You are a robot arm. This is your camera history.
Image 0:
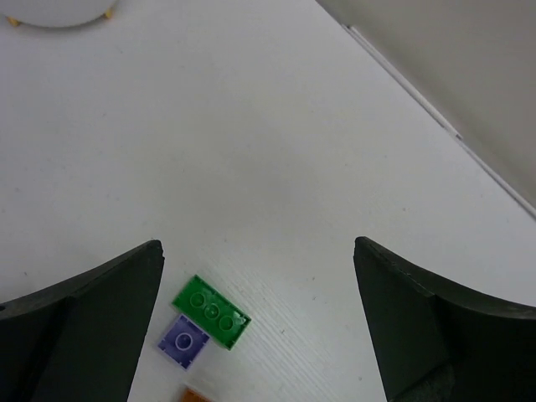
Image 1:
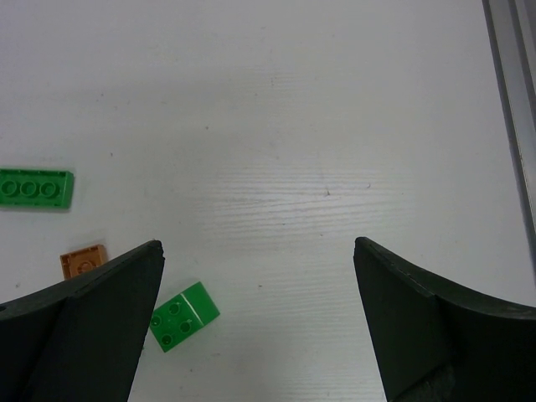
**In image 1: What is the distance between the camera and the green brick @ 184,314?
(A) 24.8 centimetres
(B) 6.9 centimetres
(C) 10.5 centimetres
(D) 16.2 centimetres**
A

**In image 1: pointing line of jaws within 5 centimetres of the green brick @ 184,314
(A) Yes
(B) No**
B

